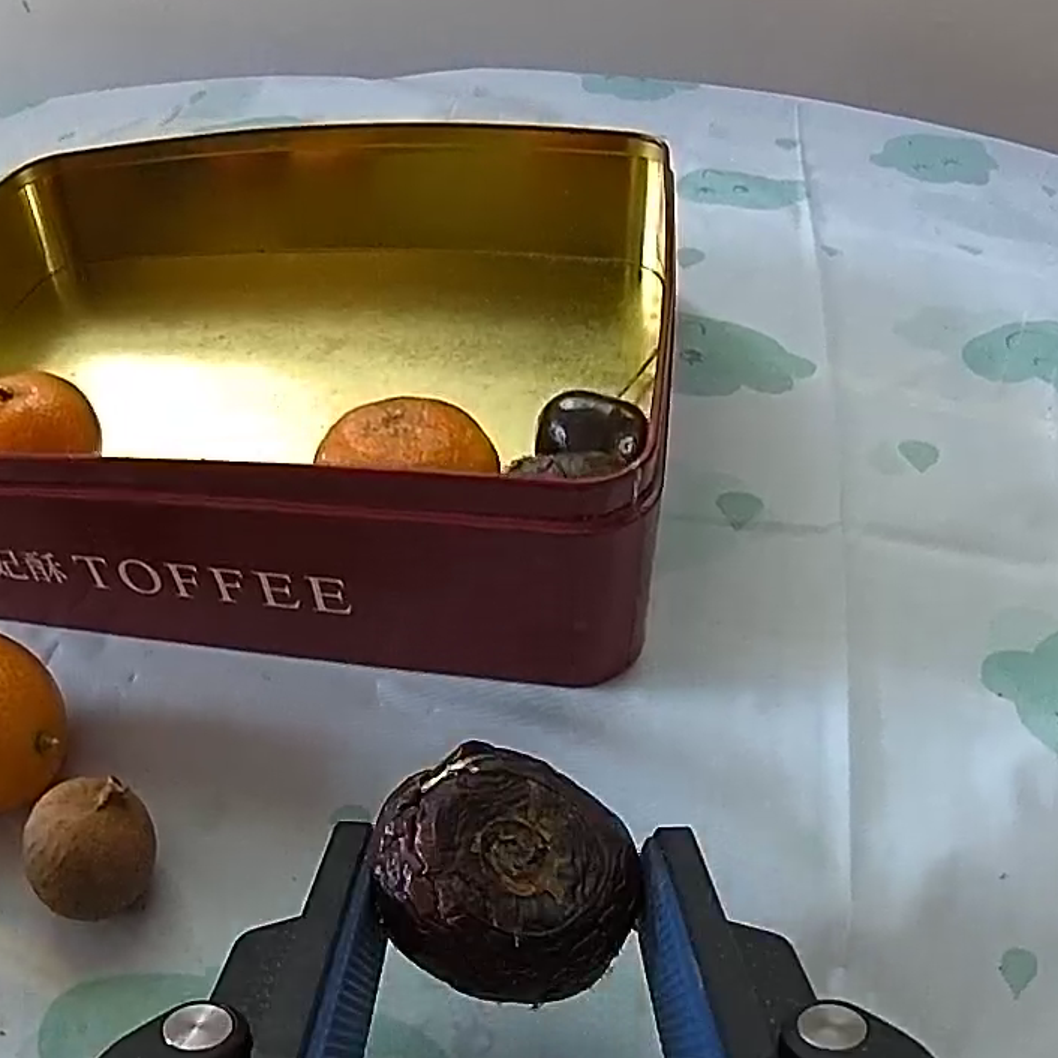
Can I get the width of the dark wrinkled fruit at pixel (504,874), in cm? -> roughly 3.5 centimeters
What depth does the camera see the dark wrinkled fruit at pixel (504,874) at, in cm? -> It's 10.8 centimeters away.
